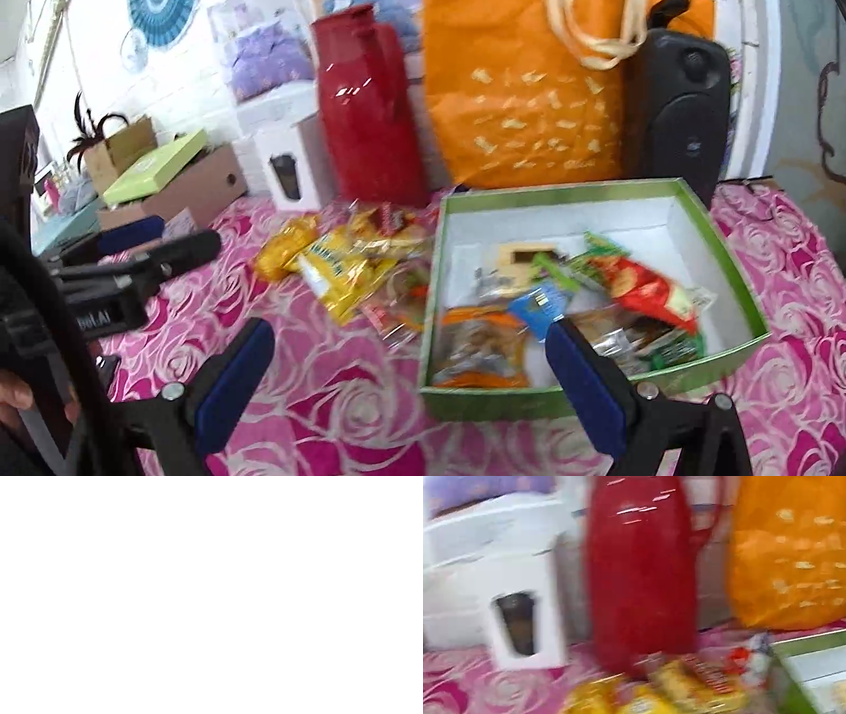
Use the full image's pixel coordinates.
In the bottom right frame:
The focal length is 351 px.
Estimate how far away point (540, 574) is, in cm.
35.0
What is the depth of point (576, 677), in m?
0.392
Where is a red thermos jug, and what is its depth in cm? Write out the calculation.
Pixel: (645, 540)
Edge pixels: (584, 537), (704, 545)
Span in pixels = √((704 - 584)² + (545 - 537)²) = 120 px
Physical span ≈ 12.4 cm
Distance = focal length × physical span / span in pixels = 351 × 12.4 / 120 = 36.3 cm
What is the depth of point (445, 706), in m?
0.333
